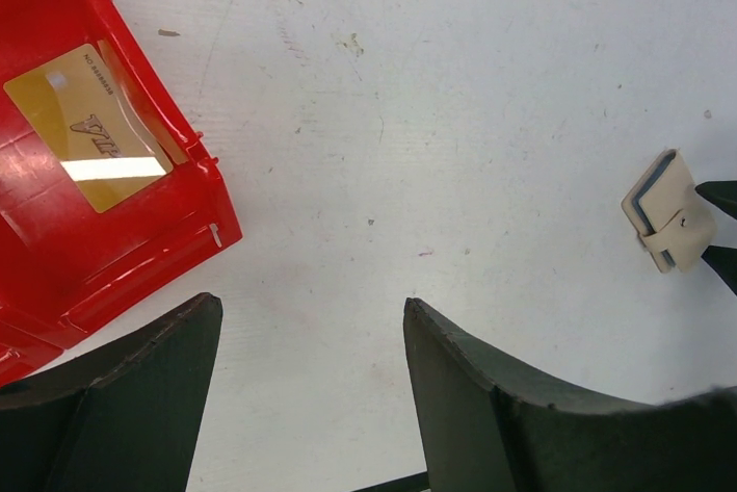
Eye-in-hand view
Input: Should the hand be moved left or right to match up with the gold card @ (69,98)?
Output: left
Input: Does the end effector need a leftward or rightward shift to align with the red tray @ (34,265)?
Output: left
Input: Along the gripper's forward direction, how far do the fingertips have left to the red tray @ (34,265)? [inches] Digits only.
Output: 3.0
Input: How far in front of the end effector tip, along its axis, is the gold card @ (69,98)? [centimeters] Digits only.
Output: 15.3
